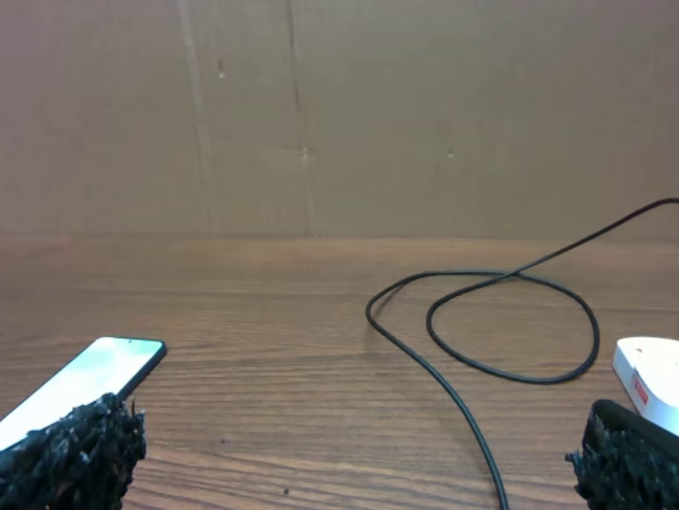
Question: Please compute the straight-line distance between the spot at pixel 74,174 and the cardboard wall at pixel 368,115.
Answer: 44.9 cm or so.

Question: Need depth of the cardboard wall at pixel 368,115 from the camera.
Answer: Estimated at 58.2 cm.

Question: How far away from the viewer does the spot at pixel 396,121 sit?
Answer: Approximately 57.8 cm.

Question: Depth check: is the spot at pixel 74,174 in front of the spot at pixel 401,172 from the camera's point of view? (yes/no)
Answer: no

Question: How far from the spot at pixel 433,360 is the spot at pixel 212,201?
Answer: Roughly 41.7 cm.

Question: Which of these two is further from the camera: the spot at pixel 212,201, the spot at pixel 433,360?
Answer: The spot at pixel 212,201 sits farther back.

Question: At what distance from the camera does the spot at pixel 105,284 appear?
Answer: 57.6 cm from the camera.

